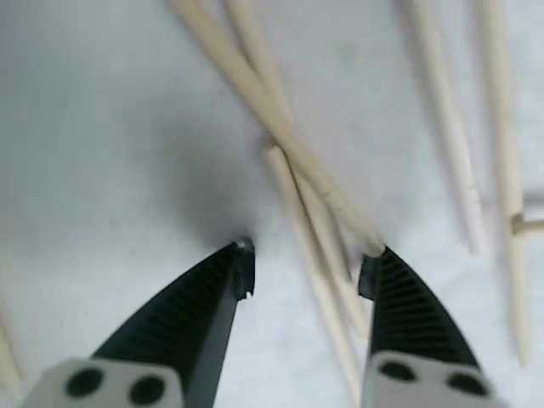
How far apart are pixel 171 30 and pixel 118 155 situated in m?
0.035

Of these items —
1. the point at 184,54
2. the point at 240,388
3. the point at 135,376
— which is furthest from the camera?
the point at 240,388

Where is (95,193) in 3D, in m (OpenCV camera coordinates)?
(-0.052, -0.003, 0.108)

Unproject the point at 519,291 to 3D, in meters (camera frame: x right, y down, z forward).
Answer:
(0.079, 0.029, 0.126)

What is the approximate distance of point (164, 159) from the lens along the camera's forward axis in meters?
0.104

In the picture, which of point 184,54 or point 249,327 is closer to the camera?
point 184,54

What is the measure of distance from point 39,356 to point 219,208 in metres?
0.084

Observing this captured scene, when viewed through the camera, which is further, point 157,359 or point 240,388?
point 240,388

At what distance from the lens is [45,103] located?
9.7 centimetres

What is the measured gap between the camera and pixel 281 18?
0.092m

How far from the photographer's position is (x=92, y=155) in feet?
0.339

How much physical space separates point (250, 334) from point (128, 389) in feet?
0.208

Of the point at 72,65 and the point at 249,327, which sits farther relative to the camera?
the point at 249,327

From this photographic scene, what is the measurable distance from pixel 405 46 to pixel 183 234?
0.258 ft

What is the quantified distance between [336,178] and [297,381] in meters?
0.078

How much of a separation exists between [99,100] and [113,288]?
0.058m

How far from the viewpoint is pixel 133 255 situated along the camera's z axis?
0.116 metres

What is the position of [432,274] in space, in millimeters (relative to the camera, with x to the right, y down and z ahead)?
(49, 23, 123)

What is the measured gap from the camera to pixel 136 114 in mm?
99

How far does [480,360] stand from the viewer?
5.46 inches

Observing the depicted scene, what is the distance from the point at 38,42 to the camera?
3.60 inches

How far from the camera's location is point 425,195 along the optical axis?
0.112 m

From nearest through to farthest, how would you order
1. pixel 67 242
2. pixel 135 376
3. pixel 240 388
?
pixel 135 376, pixel 67 242, pixel 240 388
